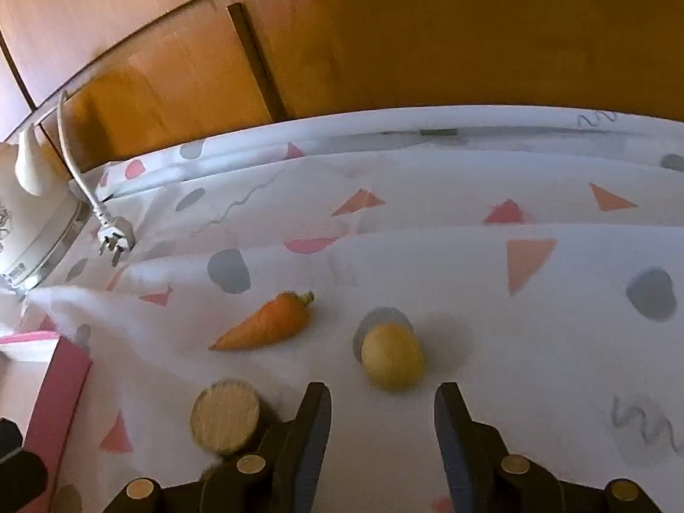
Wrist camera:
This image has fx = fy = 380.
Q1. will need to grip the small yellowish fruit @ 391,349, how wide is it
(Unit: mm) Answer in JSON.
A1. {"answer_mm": 25}

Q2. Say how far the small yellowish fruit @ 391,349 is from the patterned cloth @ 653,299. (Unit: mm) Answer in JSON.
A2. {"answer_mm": 130}

